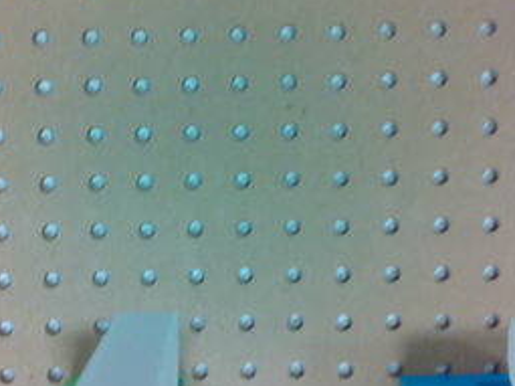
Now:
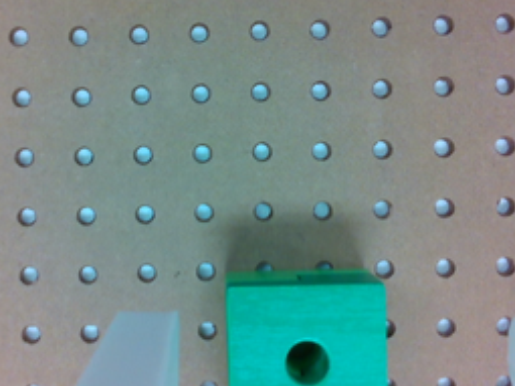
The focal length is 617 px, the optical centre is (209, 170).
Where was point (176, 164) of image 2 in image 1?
[29, 289]
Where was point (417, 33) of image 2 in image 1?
[221, 186]
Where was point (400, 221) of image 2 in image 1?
[210, 335]
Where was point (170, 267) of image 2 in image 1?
[24, 373]
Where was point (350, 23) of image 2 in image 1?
[168, 177]
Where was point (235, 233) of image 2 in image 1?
[77, 345]
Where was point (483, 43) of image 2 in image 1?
[274, 194]
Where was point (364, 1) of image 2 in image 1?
[179, 160]
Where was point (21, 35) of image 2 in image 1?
out of view
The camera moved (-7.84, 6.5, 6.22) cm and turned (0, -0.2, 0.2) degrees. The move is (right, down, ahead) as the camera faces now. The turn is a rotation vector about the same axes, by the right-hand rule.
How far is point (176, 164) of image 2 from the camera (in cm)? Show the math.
In image 1: (29, 289)
Lens distortion: small
With the camera's turn undone = (29, 289) rotated by (0, 0.2, -0.2) degrees = (32, 290)
Parallax in x = 32 - 176 = -144 px
Pixels from centre = 32 - 209 = -177 px
Depth = (focal length * move right - pixels from centre * move ahead) / parallax = (617 * (-7.84) - (-177) * 6.22) / (-144) = (-4837.28 - (-1100.94)) / (-144) = -3736.34 / (-144) = 25.9 cm
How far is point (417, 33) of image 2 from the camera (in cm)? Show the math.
In image 1: (221, 186)
Lens distortion: small
With the camera's turn undone = (221, 186) rotated by (0, 0.2, -0.2) degrees = (223, 186)
Parallax in x = 223 - 417 = -194 px
Pixels from centre = 223 - 209 = 14 px
Depth = (focal length * move right - pixels from centre * move ahead) / parallax = (617 * (-7.84) - 14 * 6.22) / (-194) = (-4837.28 - 87.08) / (-194) = -4924.36 / (-194) = 25.4 cm
